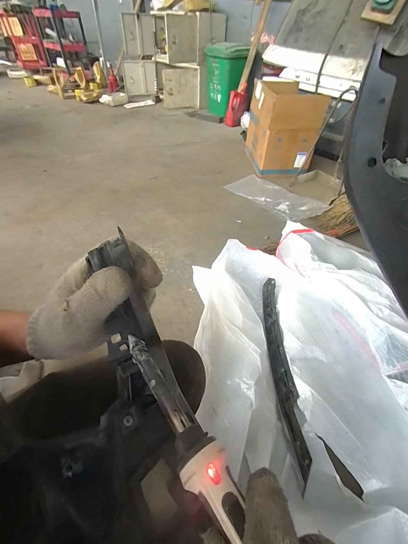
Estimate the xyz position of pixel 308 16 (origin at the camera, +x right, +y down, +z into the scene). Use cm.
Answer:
(75.2, -183.7, 177.7)

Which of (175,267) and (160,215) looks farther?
(160,215)

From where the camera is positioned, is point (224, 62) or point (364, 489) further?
point (224, 62)

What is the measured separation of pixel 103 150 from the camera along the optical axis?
76.50 inches

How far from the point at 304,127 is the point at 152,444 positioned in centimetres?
168.1

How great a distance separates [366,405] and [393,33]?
2.019m

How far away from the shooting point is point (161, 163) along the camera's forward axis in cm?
172.9

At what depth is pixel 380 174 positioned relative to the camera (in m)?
0.501

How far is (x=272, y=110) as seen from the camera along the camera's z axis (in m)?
1.443

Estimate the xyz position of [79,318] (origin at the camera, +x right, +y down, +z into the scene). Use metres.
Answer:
(-0.092, 0.035, 0.183)

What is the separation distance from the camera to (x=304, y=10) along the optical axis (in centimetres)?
185.6

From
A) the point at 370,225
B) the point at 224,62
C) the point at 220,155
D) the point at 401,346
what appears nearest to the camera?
the point at 370,225

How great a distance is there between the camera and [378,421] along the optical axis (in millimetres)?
676

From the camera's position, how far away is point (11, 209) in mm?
1379

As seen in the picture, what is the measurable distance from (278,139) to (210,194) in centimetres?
53.8

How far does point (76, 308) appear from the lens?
182 mm

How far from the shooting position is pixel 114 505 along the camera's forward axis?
25.6 cm

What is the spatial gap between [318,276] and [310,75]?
1761 mm

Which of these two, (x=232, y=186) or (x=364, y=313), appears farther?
(x=232, y=186)

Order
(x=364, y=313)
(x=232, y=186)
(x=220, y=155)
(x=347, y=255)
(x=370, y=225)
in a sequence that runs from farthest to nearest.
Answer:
(x=220, y=155) > (x=232, y=186) > (x=347, y=255) > (x=364, y=313) > (x=370, y=225)

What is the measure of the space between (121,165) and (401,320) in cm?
174.0

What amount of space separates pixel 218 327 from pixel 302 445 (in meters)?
0.366

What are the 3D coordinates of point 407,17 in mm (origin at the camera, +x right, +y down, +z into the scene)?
(1169, -1461, 1419)
